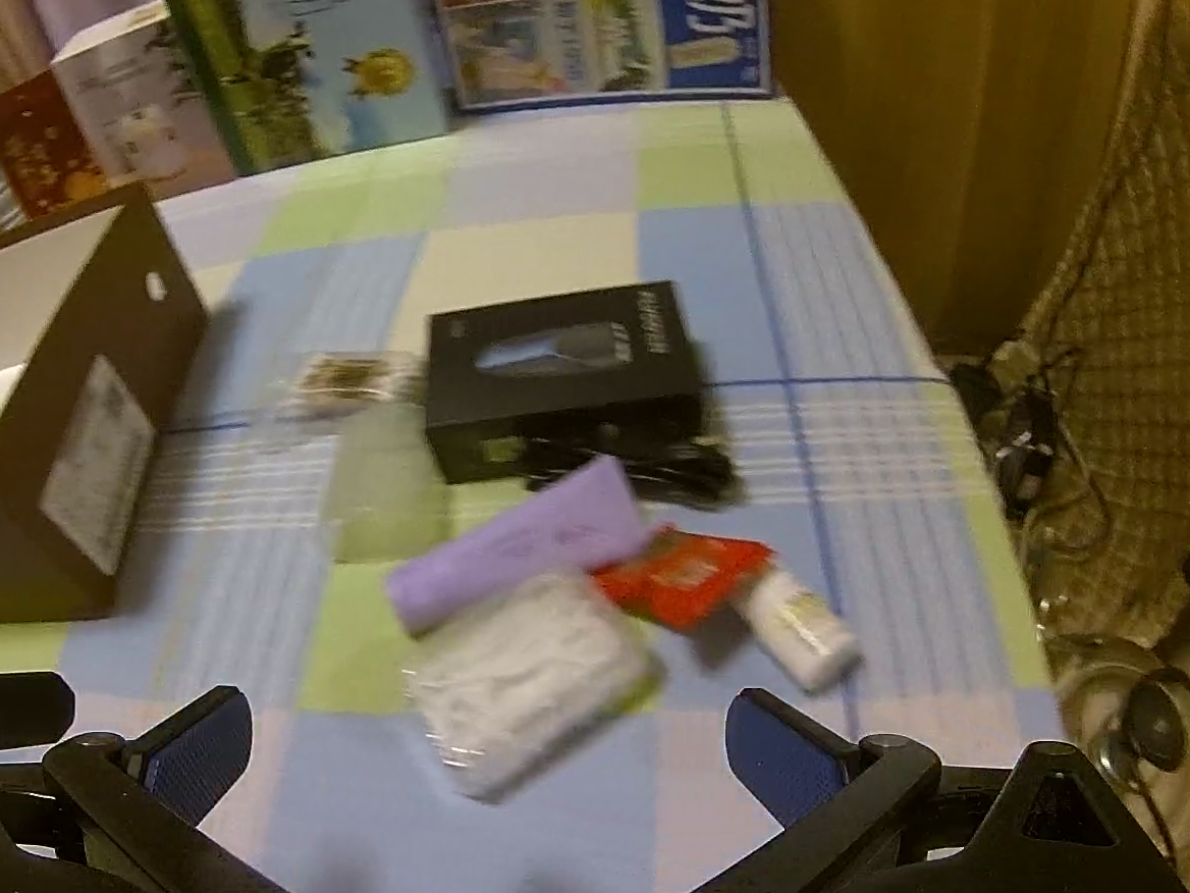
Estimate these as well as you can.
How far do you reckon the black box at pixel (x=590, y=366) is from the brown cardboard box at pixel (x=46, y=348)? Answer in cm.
Roughly 25.7 cm in a straight line.
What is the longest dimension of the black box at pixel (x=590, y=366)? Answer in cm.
12.2 cm, roughly.
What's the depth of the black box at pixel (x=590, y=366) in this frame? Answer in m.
Looks like 0.333 m.
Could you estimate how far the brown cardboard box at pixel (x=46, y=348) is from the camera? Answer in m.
0.314 m, roughly.
